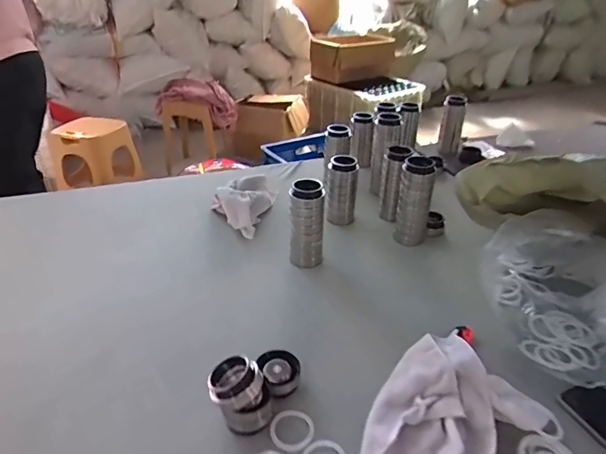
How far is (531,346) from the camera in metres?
0.748

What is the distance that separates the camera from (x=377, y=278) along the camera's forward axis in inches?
41.07

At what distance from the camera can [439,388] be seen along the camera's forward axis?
640 millimetres

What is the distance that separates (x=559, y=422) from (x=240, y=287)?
1.724ft

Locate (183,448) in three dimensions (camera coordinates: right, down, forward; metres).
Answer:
(-0.207, 0.385, 0.793)

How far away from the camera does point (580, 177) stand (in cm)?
79.4

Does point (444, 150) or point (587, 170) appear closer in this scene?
point (587, 170)

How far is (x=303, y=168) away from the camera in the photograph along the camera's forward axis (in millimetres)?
1328

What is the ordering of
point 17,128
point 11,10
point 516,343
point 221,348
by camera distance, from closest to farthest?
point 516,343
point 221,348
point 11,10
point 17,128

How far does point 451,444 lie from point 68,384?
0.631m

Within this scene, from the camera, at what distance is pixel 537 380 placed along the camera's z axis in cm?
67.4

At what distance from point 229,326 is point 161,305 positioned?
0.135 m

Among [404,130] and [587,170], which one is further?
[404,130]

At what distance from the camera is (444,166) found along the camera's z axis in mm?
1339

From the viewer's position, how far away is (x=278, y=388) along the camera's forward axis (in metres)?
0.652

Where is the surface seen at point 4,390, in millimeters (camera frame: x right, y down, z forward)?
(-512, 281, 784)

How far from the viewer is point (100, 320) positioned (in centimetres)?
82.5

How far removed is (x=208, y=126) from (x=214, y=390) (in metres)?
2.223

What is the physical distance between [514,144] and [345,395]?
1158 mm

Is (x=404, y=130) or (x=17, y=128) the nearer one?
(x=404, y=130)

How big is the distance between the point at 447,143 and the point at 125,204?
977 mm

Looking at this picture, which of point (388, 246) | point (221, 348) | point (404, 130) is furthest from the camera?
point (404, 130)

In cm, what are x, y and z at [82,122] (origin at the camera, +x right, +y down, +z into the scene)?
(-106.8, -50.5, 220.8)
